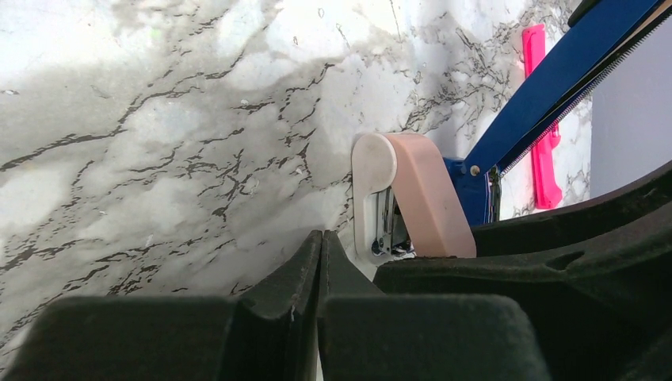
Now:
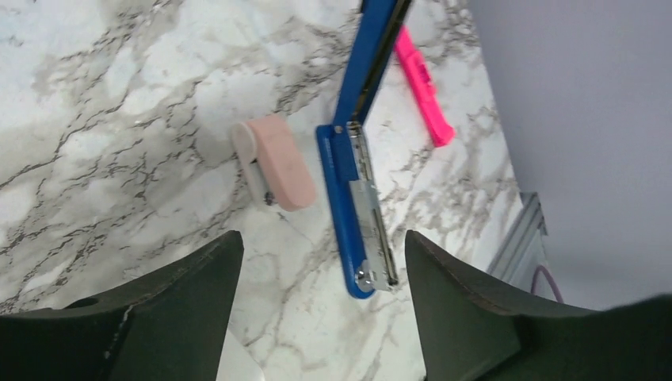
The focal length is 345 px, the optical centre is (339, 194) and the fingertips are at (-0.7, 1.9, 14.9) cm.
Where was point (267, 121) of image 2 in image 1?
[413, 138]
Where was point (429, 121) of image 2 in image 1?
[541, 177]
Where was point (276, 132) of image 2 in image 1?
[428, 155]
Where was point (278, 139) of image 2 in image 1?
[430, 164]
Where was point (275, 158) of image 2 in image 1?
[426, 189]
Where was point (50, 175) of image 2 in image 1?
[102, 156]
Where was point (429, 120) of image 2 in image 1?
[540, 175]
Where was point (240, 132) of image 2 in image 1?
[373, 146]
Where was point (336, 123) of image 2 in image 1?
[473, 162]
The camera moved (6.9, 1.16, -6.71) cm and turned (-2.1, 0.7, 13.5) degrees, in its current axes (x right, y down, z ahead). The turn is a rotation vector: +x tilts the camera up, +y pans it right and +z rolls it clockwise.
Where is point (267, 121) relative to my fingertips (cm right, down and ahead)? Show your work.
Match in image 1: (413, 138)
Lens distortion: small
Corrected for the turn = (413, 138) rotated by (2.1, -0.7, -13.5) degrees = (393, 110)
Parallax in x = 393 - 267 = 126 px
Pixels from centre = 393 - 339 = 54 px
Depth = (focal length * move right - pixels from centre * move ahead) / parallax = (345 * 6.9 - 54 * (-6.71)) / 126 = (2380.5 - (-362.34)) / 126 = 2742.84 / 126 = 21.8 cm
Right of the camera = (x - centre x) * depth / focal length = (267 - 339) * 21.8 / 345 = -4.5 cm
Down from the camera = (y - centre y) * depth / focal length = (121 - 194) * 21.8 / 345 = -4.6 cm
From the fingertips = (right, down, depth) - fingertips = (-4.5, -4.6, 21.8) - (-0.7, 1.9, 14.9) = (-3.8, -6.5, 6.9) cm
Between the fingers? no
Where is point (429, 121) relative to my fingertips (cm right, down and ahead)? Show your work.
Match in image 1: (541, 177)
Lens distortion: small
Corrected for the turn = (541, 177) rotated by (2.1, -0.7, -13.5) degrees = (525, 118)
Parallax in x = 525 - 429 = 96 px
Pixels from centre = 525 - 339 = 186 px
Depth = (focal length * move right - pixels from centre * move ahead) / parallax = (345 * 6.9 - 186 * (-6.71)) / 96 = (2380.5 - (-1248.06)) / 96 = 3628.56 / 96 = 37.8 cm
Right of the camera = (x - centre x) * depth / focal length = (429 - 339) * 37.8 / 345 = 9.9 cm
Down from the camera = (y - centre y) * depth / focal length = (121 - 194) * 37.8 / 345 = -8.0 cm
From the fingertips = (right, down, depth) - fingertips = (9.9, -8.0, 37.8) - (-0.7, 1.9, 14.9) = (10.6, -9.9, 22.9) cm
Between the fingers? no
